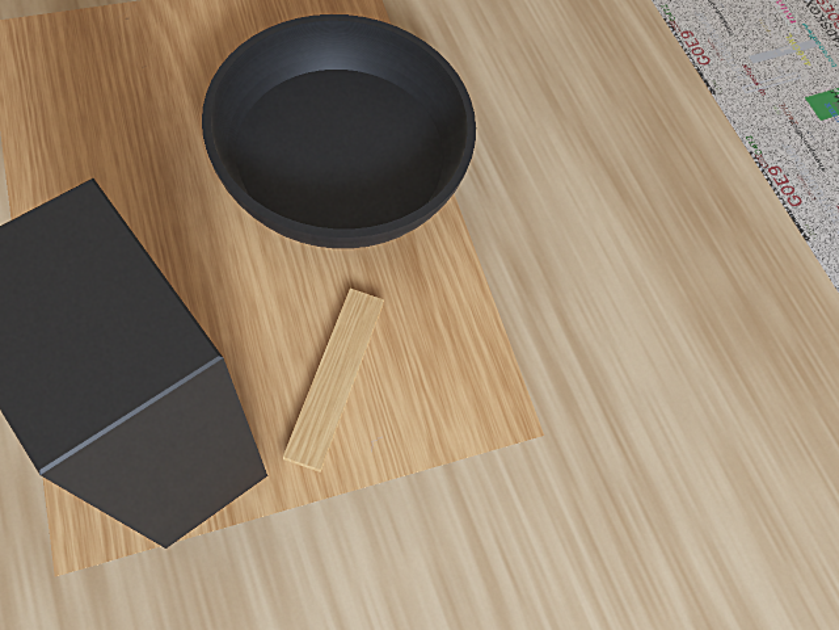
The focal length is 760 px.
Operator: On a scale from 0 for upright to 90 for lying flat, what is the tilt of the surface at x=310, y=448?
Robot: 90°
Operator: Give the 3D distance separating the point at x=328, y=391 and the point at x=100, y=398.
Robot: 15.8 centimeters
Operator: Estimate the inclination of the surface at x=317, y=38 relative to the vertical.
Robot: 15°
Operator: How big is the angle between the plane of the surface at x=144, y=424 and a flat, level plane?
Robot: 90°
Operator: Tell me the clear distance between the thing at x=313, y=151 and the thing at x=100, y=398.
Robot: 6.5 centimeters
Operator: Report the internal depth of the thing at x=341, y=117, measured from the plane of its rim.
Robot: 2.6 centimeters
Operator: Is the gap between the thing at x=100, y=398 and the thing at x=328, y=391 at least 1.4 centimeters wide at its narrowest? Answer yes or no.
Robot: no
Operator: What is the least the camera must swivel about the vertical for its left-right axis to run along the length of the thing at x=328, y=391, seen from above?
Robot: 72°
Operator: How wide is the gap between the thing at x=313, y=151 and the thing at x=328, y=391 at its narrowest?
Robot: 1.8 centimeters
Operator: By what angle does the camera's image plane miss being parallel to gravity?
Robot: 66°
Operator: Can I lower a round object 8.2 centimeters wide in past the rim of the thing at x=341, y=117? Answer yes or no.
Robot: yes
